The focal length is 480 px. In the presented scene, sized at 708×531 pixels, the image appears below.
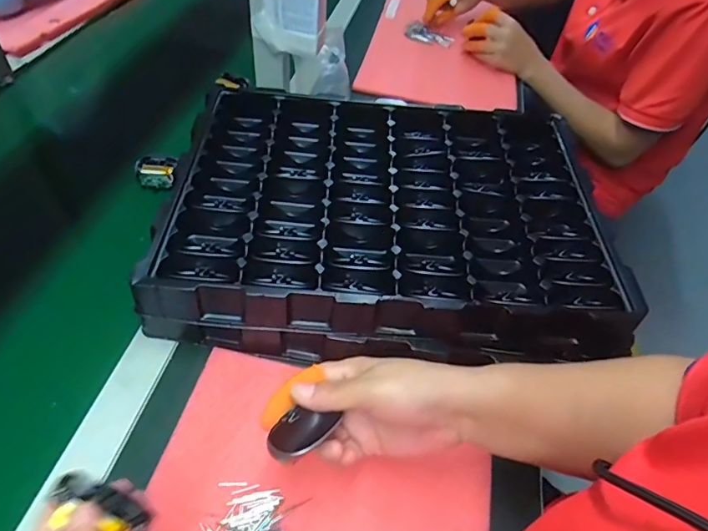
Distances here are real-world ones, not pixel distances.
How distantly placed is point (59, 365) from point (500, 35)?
0.924 metres

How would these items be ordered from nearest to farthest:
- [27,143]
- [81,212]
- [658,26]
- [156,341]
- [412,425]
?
[412,425], [156,341], [658,26], [27,143], [81,212]

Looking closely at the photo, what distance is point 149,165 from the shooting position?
0.609 metres

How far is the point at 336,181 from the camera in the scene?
0.540m

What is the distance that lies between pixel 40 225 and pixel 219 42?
0.583m

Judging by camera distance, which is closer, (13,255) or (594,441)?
(594,441)

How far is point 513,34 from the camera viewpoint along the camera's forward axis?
2.802 feet

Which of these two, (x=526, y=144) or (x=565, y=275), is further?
(x=526, y=144)

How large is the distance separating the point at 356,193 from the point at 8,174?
0.634m

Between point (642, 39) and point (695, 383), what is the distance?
65.0 centimetres

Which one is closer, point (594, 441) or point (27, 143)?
point (594, 441)

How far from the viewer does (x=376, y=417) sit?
1.089ft

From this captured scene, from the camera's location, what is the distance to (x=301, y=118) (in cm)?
64.6

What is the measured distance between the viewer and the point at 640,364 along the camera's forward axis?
0.369 m

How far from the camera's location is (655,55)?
78.8 cm

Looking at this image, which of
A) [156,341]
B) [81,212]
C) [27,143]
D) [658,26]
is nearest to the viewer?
[156,341]

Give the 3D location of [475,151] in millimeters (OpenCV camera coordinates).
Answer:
(155, -144, 617)

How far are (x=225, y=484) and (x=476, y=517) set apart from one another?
19.6cm

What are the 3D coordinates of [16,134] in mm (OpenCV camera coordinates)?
(-568, -221, 835)

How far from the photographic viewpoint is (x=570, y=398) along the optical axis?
0.336 m

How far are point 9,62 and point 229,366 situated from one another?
0.665 metres

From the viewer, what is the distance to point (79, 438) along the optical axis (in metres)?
0.397

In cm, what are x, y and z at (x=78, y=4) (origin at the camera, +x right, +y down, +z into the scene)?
(-49.5, -47.0, 89.9)
